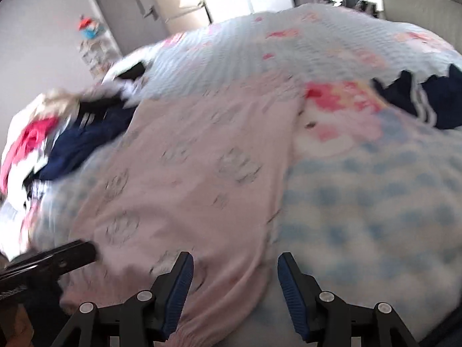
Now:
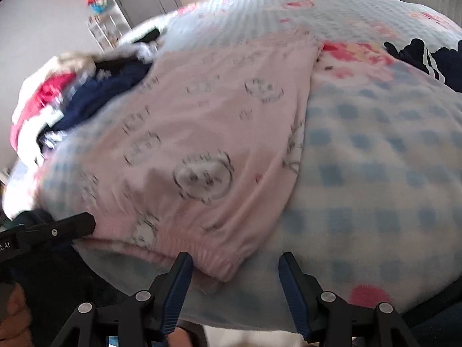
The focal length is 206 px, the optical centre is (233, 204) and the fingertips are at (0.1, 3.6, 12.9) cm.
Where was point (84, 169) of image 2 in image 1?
[69, 235]
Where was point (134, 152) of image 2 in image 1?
[111, 230]
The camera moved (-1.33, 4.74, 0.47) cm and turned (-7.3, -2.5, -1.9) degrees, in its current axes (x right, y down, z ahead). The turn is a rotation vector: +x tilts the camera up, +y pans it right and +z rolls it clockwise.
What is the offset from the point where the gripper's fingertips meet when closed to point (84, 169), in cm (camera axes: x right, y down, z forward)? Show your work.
Same point in image 1: (69, 235)
Lens distortion: too large to triangulate
Depth by eye ≈ 20.4 cm
Right of the camera ≈ -18.6 cm
Down from the camera ≈ -4.3 cm
From the fingertips = (right, down, depth) - fingertips = (-18.6, -4.3, 20.4) - (0.1, 3.6, 12.9) = (-18.7, -7.9, 7.5) cm
Between the fingers? no
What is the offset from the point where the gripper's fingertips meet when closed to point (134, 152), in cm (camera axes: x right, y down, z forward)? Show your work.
Same point in image 1: (111, 230)
Lens distortion: too large to triangulate
Depth by eye ≈ 17.4 cm
Right of the camera ≈ -9.3 cm
Down from the camera ≈ -4.8 cm
From the fingertips = (right, down, depth) - fingertips = (-9.3, -4.8, 17.4) - (0.1, 3.6, 12.9) = (-9.4, -8.4, 4.5) cm
Between the fingers? no
